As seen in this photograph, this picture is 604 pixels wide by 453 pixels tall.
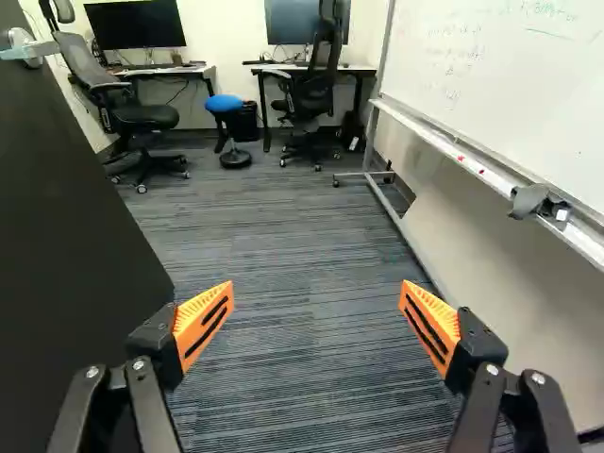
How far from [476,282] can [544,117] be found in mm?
655

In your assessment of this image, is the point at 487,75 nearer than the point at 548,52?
No

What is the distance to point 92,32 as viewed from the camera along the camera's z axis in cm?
206.7

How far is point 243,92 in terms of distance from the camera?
2.677 meters

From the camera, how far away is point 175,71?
6.638ft

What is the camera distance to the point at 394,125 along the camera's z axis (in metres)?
1.975

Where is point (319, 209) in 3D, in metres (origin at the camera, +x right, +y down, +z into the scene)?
(0.069, -0.211, 1.729)

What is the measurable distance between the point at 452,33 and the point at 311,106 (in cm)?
126.7

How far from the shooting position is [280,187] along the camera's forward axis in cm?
197.7

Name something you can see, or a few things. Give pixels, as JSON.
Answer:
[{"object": "silver metal lever handle", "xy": [29, 50]}]

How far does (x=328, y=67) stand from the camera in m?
1.776

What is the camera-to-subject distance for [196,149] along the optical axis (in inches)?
102.83

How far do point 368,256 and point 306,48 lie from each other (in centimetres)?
239.3

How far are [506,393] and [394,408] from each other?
0.923 m

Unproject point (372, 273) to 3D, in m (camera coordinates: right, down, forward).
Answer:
(0.348, 0.208, 1.263)

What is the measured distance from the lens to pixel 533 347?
28.88 inches

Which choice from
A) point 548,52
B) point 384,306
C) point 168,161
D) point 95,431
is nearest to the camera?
point 95,431

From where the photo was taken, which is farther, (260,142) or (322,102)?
(260,142)
